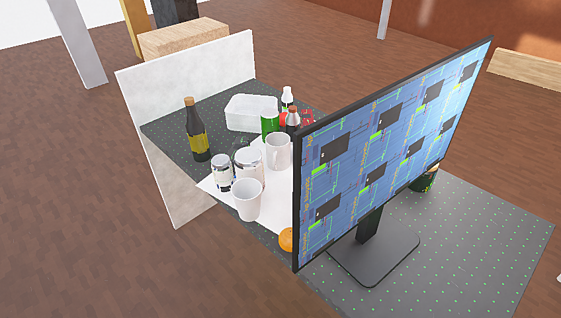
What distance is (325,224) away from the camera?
0.576 m

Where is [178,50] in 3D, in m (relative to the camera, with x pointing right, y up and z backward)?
(-0.600, 0.635, -1.851)

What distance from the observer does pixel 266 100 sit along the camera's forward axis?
1.284m

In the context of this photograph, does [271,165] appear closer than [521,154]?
Yes

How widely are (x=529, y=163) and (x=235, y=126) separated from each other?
1960 mm

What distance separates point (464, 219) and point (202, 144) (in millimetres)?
817

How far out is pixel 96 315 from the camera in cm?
134.9

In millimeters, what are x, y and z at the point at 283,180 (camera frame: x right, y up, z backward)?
(10, -69, -1009)

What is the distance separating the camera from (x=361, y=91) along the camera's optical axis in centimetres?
279.5

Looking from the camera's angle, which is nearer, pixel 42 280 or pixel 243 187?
pixel 243 187

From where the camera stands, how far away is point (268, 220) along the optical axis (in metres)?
0.888

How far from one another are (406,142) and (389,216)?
31.9 cm

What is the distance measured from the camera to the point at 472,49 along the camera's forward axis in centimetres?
60.3

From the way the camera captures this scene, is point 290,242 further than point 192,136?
No

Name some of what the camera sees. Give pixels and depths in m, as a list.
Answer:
- bottle [196,132]: 1.007 m
- monitor [375,165]: 0.588 m
- mug [278,152]: 0.991 m

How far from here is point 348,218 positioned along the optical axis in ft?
2.087

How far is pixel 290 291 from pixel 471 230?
83.6 centimetres

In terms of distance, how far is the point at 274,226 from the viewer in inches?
34.33
